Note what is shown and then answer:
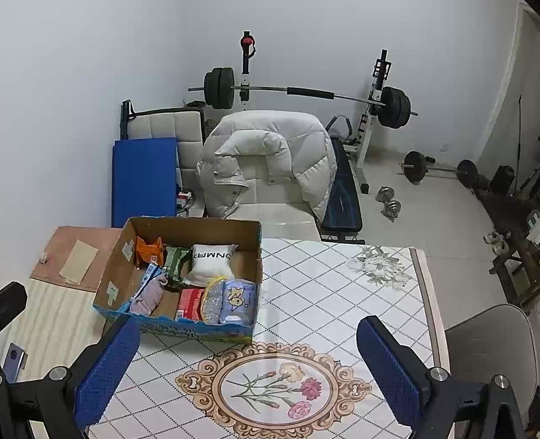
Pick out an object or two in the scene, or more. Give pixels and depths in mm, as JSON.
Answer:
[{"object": "pink-grey cloth", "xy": [147, 299], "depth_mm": 502}, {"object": "floral medallion", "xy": [274, 387], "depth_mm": 443}, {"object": "open cardboard box", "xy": [113, 281], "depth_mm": 507}, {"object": "blue tissue pack", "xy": [237, 300], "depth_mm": 515}, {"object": "diamond-pattern cloth", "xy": [333, 294], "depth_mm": 599}, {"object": "white pillow-like bag", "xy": [211, 261], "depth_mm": 565}]

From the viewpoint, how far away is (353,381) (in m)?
0.454

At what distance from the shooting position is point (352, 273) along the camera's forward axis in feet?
2.112

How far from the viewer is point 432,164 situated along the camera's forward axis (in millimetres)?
2367

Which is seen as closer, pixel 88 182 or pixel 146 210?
pixel 88 182

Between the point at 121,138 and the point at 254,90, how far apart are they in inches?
49.49

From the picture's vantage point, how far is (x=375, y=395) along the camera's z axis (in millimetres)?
431

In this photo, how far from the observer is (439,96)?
1.858m

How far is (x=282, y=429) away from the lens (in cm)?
38.2

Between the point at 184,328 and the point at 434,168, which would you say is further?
the point at 434,168

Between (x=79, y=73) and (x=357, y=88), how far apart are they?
2.000 meters

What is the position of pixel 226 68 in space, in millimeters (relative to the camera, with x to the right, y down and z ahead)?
(-281, -1069, 1604)

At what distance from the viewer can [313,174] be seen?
108.7 cm

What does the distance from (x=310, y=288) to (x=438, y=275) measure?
139.6 cm

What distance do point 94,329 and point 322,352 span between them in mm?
534

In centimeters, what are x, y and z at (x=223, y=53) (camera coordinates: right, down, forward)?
(-33.5, -131.6, 173.9)

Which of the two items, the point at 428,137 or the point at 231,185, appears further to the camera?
the point at 428,137

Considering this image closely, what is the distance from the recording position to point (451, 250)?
1.659 meters
